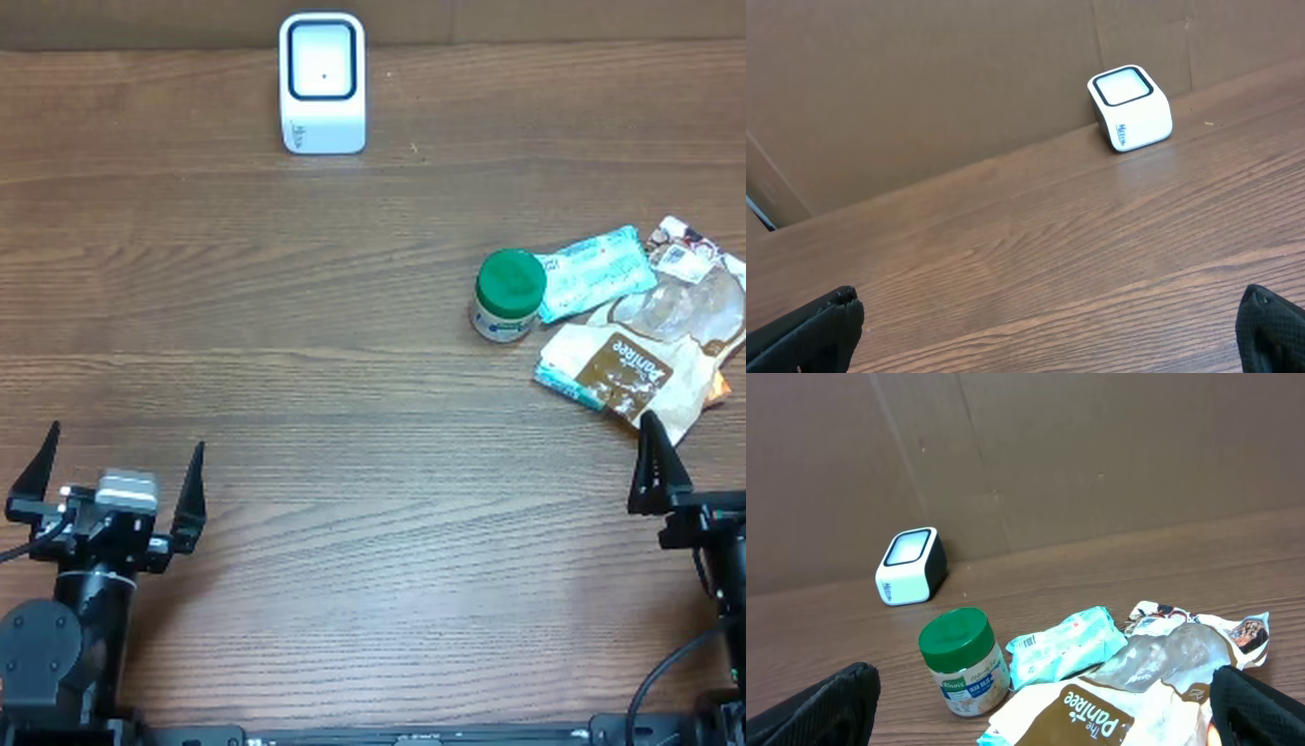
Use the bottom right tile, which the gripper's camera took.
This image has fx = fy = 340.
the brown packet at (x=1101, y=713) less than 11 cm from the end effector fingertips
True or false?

False

